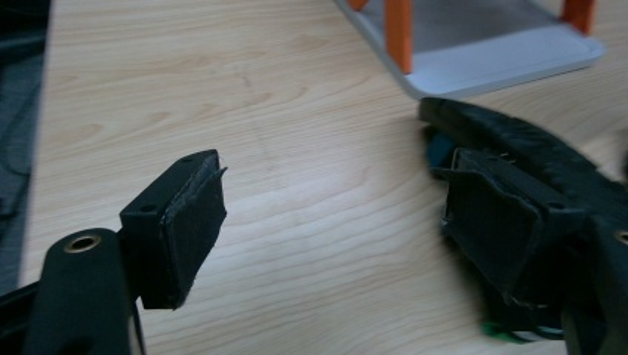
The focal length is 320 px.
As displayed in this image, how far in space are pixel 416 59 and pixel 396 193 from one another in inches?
5.97

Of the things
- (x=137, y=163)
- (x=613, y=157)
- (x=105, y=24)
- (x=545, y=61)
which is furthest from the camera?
(x=545, y=61)

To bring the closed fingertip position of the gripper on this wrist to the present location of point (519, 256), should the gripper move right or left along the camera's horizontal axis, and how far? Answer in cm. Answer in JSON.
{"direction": "right", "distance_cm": 4.3}

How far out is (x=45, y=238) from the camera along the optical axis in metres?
0.19

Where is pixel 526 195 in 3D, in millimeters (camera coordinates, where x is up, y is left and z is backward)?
(-4, -50, -76)

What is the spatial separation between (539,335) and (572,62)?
0.30 meters

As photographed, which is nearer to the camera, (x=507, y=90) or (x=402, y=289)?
(x=402, y=289)

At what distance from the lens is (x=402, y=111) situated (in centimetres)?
28.3

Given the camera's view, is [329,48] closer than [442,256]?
No

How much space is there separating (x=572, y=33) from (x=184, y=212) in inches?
18.34

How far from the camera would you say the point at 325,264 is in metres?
0.20

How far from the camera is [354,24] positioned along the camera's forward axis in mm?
349

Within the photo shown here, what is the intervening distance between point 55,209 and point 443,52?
0.35 meters

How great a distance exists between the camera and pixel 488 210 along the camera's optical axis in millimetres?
85

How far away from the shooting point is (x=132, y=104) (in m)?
0.26

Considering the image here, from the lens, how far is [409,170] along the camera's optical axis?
24.8 centimetres

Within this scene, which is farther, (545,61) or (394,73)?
(545,61)

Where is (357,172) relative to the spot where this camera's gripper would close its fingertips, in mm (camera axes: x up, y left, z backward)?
(-1, -28, -134)

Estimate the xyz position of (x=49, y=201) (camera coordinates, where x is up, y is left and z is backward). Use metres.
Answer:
(-0.015, 0.170, -0.204)

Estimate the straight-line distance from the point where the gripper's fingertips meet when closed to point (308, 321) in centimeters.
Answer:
11.3

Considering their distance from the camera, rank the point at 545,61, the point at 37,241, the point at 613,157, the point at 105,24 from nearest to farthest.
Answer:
the point at 37,241 → the point at 613,157 → the point at 105,24 → the point at 545,61

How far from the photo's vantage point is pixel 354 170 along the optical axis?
242 millimetres

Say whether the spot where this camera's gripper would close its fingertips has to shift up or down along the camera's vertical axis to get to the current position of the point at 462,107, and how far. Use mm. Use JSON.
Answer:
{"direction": "up", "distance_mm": 45}

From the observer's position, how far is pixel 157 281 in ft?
0.25

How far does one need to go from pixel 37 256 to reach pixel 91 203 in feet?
0.13

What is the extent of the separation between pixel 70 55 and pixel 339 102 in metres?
0.24

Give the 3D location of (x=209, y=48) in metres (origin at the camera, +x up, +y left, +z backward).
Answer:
(0.123, 0.099, -0.304)
